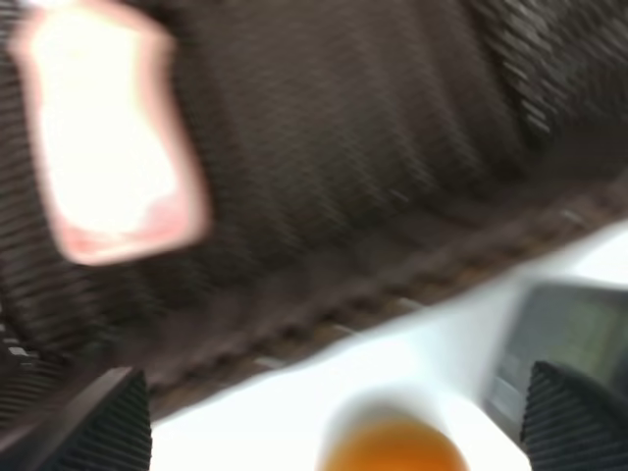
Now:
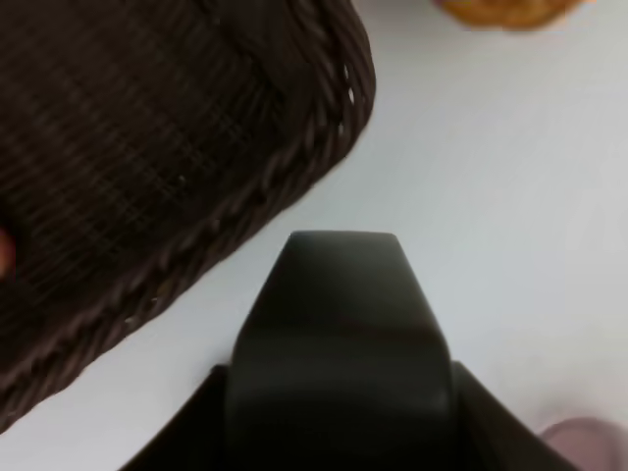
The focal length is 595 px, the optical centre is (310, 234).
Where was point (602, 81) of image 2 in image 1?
out of view
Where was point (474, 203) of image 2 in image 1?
out of view
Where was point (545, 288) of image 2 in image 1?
out of view
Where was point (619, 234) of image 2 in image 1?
out of view
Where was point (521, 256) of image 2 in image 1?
out of view
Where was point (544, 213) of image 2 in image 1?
out of view
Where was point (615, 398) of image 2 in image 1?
out of view
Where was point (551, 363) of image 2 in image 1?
out of view
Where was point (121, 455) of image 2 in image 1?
out of view
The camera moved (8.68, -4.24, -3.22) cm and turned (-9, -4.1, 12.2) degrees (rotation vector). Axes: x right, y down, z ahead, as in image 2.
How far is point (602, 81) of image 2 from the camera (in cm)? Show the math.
Match in image 1: out of view, so can't triangulate
Depth by eye ≈ 27.7 cm
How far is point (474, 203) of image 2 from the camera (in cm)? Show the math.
Match in image 1: out of view, so can't triangulate
Depth by eye ≈ 29.6 cm
